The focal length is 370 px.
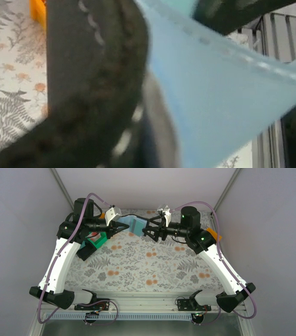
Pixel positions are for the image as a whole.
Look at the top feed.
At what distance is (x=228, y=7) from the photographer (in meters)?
0.131

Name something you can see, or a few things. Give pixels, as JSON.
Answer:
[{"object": "black stitched cover", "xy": [89, 73]}]

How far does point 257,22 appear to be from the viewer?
87.0 cm

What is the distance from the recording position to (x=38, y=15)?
0.709m

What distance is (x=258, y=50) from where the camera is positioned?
0.803 metres

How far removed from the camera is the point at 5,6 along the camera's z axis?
30.44 inches

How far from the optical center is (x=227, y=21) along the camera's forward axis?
0.136 meters

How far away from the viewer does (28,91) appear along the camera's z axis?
2.066ft

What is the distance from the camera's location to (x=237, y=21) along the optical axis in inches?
5.53
